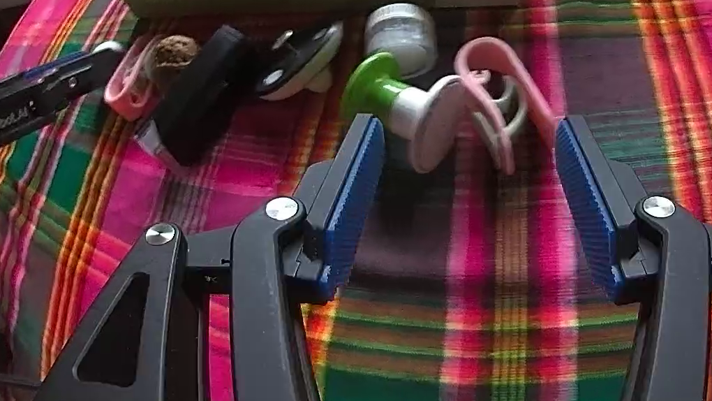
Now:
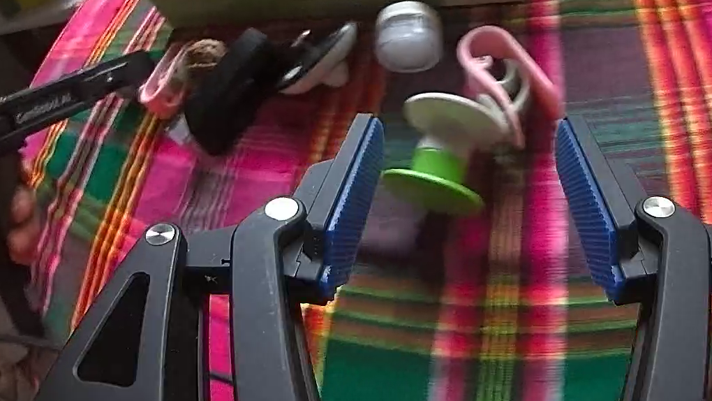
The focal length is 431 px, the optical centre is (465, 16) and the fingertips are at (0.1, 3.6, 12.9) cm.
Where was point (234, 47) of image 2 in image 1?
[207, 46]
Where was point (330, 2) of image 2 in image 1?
out of view
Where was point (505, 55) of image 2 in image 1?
[503, 70]
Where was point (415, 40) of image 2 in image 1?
[411, 47]
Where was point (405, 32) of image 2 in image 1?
[401, 38]
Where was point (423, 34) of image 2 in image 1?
[419, 40]
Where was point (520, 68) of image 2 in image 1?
[517, 86]
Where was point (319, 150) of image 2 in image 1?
[302, 162]
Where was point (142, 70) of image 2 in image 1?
[108, 69]
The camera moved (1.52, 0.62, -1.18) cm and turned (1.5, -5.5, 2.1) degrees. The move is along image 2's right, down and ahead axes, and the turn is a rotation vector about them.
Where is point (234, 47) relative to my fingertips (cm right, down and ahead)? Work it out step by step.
In image 1: (207, 46)
Lens distortion: too large to triangulate
Depth by eye ≈ 18.1 cm
Right of the camera ≈ -10.8 cm
Down from the camera ≈ 1.5 cm
Offset = (right, down, depth) - fingertips = (-10.8, 1.5, 18.1) - (0.1, 3.6, 12.9) = (-10.9, -2.1, 5.2) cm
Between the fingers? no
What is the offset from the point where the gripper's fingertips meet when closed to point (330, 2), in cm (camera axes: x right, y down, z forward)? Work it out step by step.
In image 1: out of view, so can't triangulate
Depth by eye ≈ 21.5 cm
Right of the camera ≈ -7.0 cm
Down from the camera ≈ -0.7 cm
Offset = (right, down, depth) - fingertips = (-7.0, -0.7, 21.5) - (0.1, 3.6, 12.9) = (-7.1, -4.3, 8.6) cm
Between the fingers? no
